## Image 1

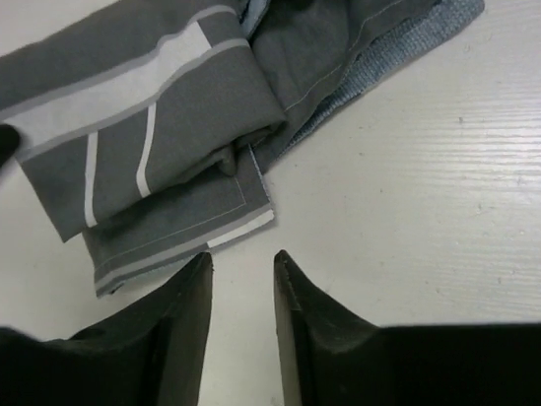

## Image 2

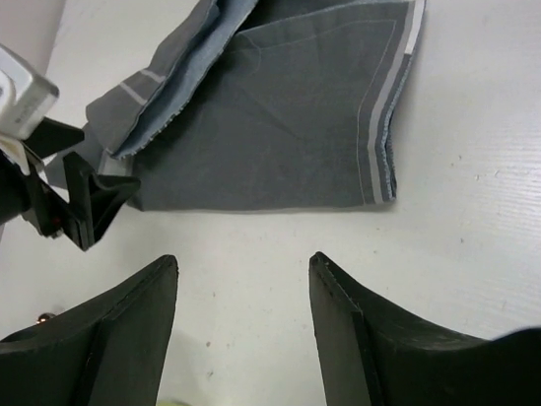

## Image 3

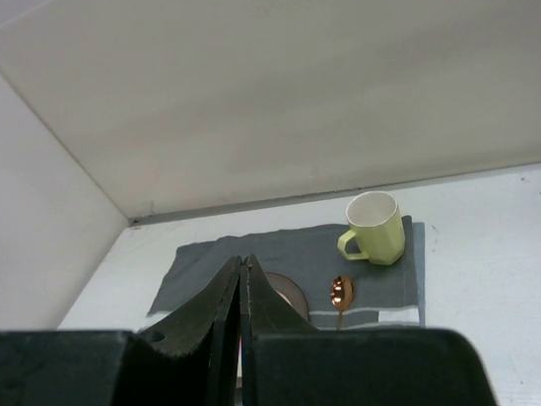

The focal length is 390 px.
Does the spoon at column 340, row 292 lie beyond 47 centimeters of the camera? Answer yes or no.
Yes
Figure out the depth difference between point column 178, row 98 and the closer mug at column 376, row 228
23.9 centimeters
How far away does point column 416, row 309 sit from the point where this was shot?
57.4 centimeters
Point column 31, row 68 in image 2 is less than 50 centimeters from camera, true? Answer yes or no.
Yes
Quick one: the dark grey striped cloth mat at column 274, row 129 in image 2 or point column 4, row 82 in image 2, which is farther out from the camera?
The dark grey striped cloth mat at column 274, row 129 in image 2
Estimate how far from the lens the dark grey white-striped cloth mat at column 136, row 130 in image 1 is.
26.8 centimeters
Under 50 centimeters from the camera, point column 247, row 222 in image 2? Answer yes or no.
Yes
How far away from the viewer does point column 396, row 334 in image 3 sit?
3.4 centimeters
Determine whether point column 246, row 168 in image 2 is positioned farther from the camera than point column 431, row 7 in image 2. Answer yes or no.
Yes
